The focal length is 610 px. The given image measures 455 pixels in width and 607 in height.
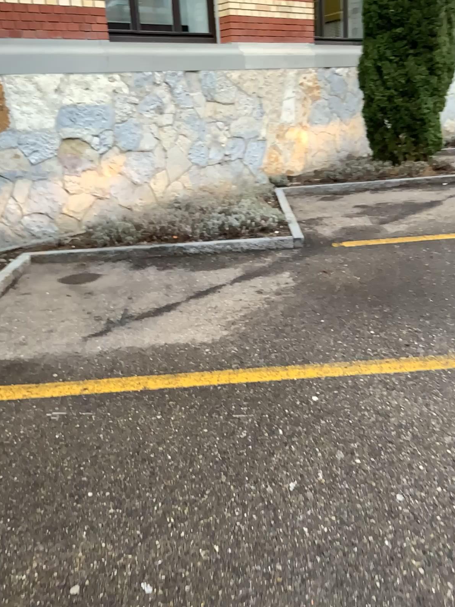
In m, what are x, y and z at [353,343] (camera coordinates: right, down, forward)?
(0.66, 0.21, 3.22)

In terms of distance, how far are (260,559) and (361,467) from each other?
565 mm

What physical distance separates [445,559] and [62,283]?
3445 mm

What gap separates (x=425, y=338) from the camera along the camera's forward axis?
321 cm

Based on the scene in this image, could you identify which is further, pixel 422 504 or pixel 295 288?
pixel 295 288

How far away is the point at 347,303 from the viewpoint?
3781 mm

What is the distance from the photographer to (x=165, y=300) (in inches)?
160

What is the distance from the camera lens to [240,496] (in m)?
2.12

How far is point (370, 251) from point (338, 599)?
11.3 feet

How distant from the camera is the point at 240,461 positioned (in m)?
2.31

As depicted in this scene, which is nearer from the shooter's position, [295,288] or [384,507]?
[384,507]

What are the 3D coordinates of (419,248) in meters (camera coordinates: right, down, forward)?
(1.49, -0.43, 4.77)

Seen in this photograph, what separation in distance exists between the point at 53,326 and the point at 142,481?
1776 mm

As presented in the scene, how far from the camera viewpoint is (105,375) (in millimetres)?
3085

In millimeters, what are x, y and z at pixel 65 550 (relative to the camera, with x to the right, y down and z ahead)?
(-509, 775, 1931)

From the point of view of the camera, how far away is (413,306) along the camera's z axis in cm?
364

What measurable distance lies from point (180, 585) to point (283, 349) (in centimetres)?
164

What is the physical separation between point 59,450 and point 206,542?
2.71 ft

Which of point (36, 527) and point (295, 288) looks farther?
point (295, 288)

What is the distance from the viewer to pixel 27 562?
1.89m

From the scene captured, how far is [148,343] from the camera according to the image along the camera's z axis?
3.42m
